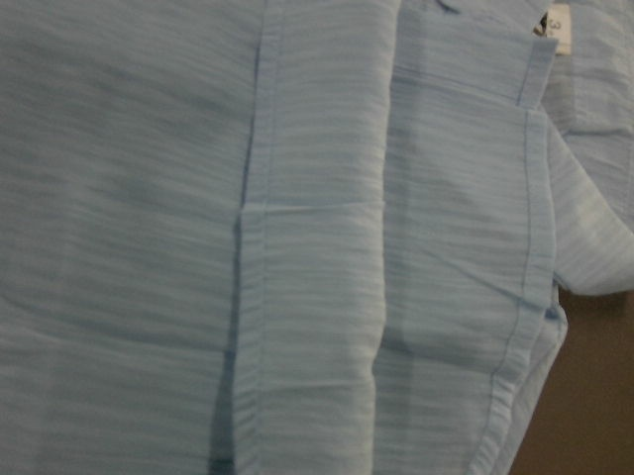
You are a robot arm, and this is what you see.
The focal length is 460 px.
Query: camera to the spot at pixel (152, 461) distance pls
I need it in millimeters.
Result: About 138 millimetres
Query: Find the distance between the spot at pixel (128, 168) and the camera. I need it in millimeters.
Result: About 154 millimetres
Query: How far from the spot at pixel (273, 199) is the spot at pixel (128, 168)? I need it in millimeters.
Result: About 50 millimetres
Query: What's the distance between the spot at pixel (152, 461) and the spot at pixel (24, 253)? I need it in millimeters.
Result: About 75 millimetres
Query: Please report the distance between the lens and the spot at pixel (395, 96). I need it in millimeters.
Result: About 178 millimetres
